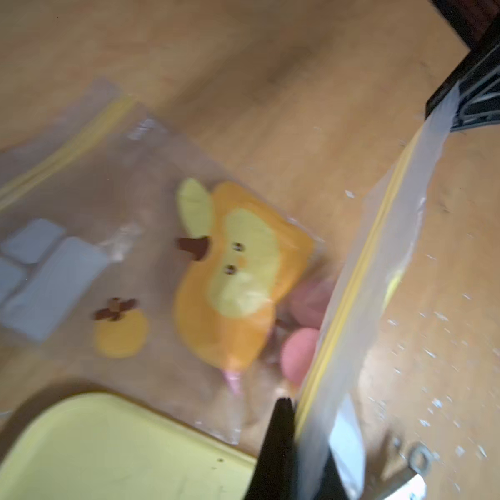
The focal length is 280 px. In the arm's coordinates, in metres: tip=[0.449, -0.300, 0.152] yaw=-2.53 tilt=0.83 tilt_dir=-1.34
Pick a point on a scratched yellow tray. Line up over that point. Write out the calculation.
Scratched yellow tray: pixel (98, 448)
Where the gripper would land: (234, 378)
Gap right in the picture ≈ -0.077 m
Gap up in the picture ≈ -0.039 m
Picture right, in the arm's axes = (cos(yaw), sin(yaw)) = (cos(-2.53), sin(-2.53)) = (-0.819, -0.574)
Picture up, in the arm's axes = (-sin(yaw), cos(yaw)) = (0.574, -0.819)
Move = gap right × picture right + gap up × picture up = -0.077 × (-0.819, -0.574) + (-0.039) × (0.574, -0.819) = (0.041, 0.076) m
New position = tip + move = (0.449, -0.300) + (0.041, 0.076) = (0.490, -0.224) m
Distance to move = √(0.041² + 0.076²) = 0.086 m
Lined up to begin with (within 0.02 m)? 0.086 ≥ 0.02, so no
